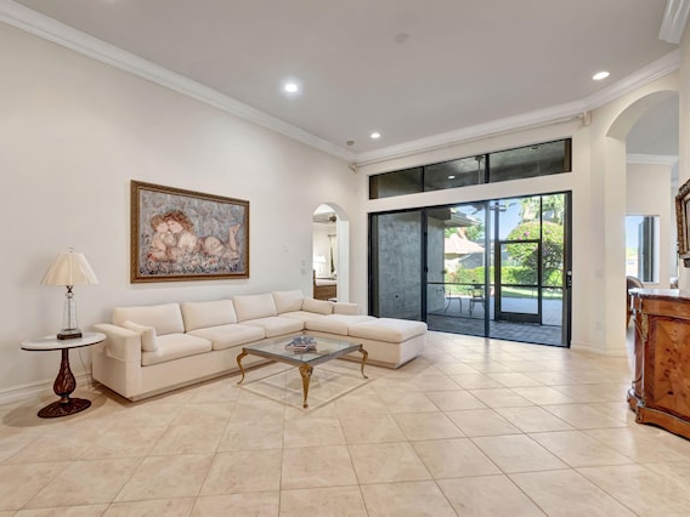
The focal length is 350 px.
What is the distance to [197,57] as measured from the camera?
3706 millimetres

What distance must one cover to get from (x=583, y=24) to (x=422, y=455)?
156 inches

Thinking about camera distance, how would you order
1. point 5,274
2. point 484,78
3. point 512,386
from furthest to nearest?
point 484,78
point 512,386
point 5,274

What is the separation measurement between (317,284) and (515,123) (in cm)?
549

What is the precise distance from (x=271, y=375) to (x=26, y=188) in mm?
2924

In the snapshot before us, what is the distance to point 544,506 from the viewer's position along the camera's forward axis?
182 cm

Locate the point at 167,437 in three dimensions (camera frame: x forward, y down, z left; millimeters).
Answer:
(2422, 1276, 1272)

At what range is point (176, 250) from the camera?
4.10 m

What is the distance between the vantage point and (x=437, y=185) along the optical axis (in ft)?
20.7

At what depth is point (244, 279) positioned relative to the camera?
4.95m

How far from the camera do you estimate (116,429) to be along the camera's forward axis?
2523 mm

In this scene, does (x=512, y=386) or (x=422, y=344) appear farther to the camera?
(x=422, y=344)

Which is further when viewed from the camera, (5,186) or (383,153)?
(383,153)

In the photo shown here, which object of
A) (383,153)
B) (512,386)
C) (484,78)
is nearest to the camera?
(512,386)

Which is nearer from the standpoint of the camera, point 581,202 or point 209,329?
point 209,329

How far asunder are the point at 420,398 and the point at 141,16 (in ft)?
14.1

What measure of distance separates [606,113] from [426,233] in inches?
117

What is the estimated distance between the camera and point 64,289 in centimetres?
323

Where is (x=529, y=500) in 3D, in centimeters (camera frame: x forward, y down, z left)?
(187, 126, -95)

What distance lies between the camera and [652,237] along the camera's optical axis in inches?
295

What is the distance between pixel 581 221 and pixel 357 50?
3.78 meters

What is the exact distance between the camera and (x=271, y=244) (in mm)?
5397

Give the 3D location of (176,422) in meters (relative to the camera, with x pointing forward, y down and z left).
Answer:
(2.65, 1.28, 1.31)
